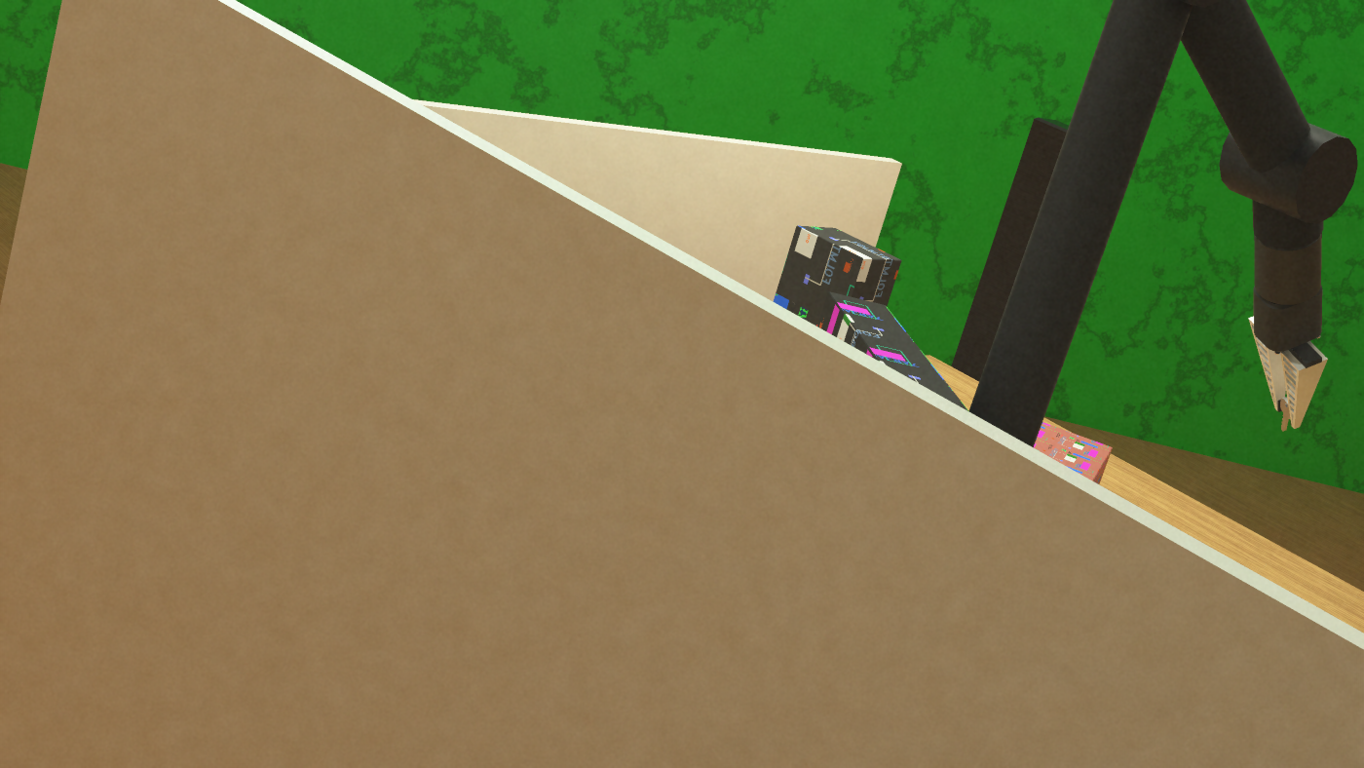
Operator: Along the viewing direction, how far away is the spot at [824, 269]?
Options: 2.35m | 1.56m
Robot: 2.35m
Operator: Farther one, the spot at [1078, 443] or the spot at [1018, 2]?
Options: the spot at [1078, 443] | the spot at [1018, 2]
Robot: the spot at [1018, 2]
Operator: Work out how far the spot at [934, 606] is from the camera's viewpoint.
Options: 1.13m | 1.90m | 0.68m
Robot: 1.13m
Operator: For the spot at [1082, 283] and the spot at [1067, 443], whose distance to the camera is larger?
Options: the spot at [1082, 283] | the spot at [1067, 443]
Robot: the spot at [1067, 443]
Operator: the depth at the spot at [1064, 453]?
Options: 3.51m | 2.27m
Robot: 2.27m
